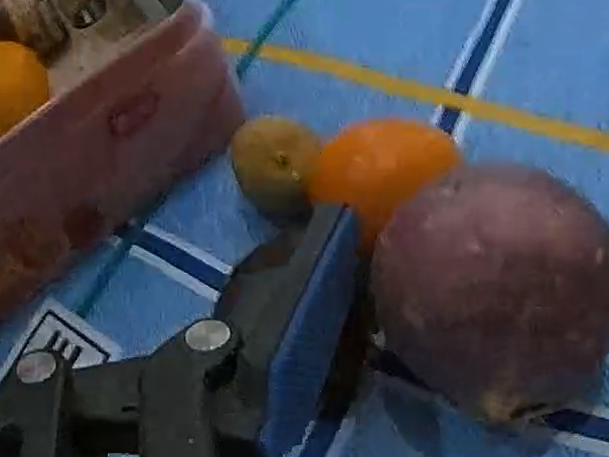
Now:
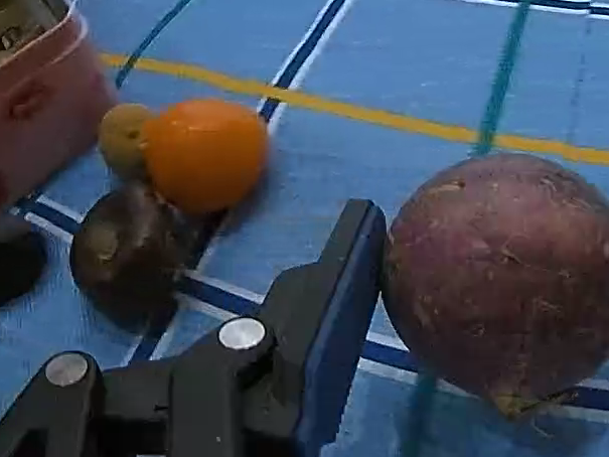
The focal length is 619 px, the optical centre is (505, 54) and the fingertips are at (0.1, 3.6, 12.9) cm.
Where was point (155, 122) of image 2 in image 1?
[316, 149]
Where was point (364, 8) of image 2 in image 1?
out of view
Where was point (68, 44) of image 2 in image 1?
[185, 41]
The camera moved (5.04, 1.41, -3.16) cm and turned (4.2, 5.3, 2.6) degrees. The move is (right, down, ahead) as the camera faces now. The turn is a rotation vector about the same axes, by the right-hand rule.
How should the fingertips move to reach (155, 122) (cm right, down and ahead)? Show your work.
Match in image 1: (316, 149)
Lens distortion: too large to triangulate
Estimated depth ≈ 16.6 cm
Right of the camera ≈ -10.7 cm
Down from the camera ≈ 2.1 cm
Offset = (right, down, depth) − fingertips = (-10.7, 2.1, 16.6) − (0.1, 3.6, 12.9) = (-10.8, -1.5, 3.7) cm
Between the fingers? no
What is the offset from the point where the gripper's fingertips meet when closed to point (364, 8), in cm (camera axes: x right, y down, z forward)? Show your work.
Match in image 1: out of view, so can't triangulate
Estimated depth ≈ 25.3 cm
Right of the camera = (x − centre x) × depth / focal length = (364 − 505) × 25.3 / 619 = -5.8 cm
Down from the camera = (y − centre y) × depth / focal length = (8 − 54) × 25.3 / 619 = -1.9 cm
Offset = (right, down, depth) − fingertips = (-5.8, -1.9, 25.3) − (0.1, 3.6, 12.9) = (-5.9, -5.5, 12.4) cm
Between the fingers? no
